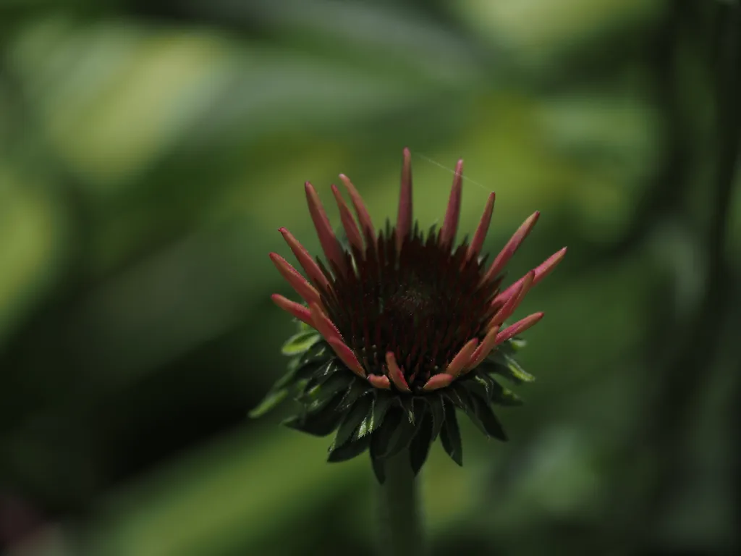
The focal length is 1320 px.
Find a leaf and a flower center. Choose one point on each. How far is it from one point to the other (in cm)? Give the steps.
Leaf: pixel (452, 435), depth ≈ 17.3 cm
Flower center: pixel (410, 303), depth ≈ 17.6 cm
Gap in the image plane ≈ 1.8 cm
Depth gap = 17.6 - 17.3 = 0.3 cm
Distance = √(gap in the image plane² + depth gap²) = √(1.8² + 0.3²) = 1.8 cm
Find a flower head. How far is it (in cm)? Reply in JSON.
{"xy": [400, 329], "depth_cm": 17.5}
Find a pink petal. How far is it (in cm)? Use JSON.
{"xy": [404, 201], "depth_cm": 18.3}
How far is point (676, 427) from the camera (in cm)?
25.6
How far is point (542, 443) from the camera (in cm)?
28.0
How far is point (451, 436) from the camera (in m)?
0.173
